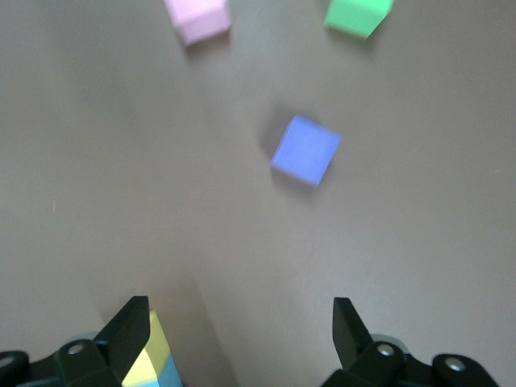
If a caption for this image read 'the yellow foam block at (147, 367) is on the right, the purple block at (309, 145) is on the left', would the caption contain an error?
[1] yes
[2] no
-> 1
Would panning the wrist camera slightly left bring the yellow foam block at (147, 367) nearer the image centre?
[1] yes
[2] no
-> 1
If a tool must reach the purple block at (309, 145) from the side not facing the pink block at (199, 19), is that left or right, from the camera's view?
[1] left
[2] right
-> 2
